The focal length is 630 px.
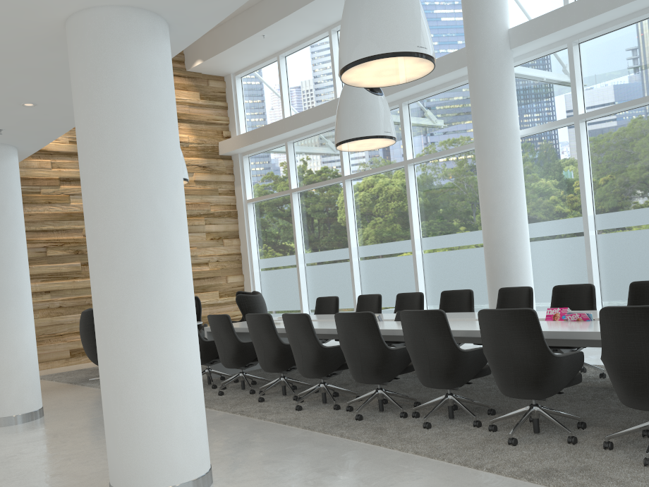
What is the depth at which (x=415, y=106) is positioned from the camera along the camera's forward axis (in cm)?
1127

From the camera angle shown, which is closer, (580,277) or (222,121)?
(580,277)

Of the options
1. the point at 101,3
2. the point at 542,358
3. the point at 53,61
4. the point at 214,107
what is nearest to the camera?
the point at 101,3

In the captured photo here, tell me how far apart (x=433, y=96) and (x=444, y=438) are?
754 cm

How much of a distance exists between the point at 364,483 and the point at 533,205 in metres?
6.77

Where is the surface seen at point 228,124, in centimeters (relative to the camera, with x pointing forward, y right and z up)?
(1486, -226, 278)

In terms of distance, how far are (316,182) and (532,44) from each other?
17.7ft

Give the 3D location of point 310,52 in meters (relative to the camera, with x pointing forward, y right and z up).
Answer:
(13.22, -0.30, 3.94)

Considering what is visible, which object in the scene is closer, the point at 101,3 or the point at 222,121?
the point at 101,3

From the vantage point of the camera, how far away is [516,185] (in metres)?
9.04

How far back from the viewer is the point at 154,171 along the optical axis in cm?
396

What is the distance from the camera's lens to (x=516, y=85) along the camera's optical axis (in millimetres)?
9765

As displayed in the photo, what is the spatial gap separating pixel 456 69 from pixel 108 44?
23.2ft

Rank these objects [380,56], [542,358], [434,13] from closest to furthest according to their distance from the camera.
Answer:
[542,358], [380,56], [434,13]

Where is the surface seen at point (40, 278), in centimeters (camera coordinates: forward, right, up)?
(1192, -544, -67)

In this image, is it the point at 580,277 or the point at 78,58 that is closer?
the point at 78,58

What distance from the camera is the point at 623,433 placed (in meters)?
4.00

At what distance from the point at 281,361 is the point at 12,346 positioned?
2.97 m

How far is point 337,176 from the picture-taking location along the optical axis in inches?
503

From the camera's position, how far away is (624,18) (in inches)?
328

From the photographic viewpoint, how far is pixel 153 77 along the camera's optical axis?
4.02 m

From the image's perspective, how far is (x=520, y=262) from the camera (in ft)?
29.4

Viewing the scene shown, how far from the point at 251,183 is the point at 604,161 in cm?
817
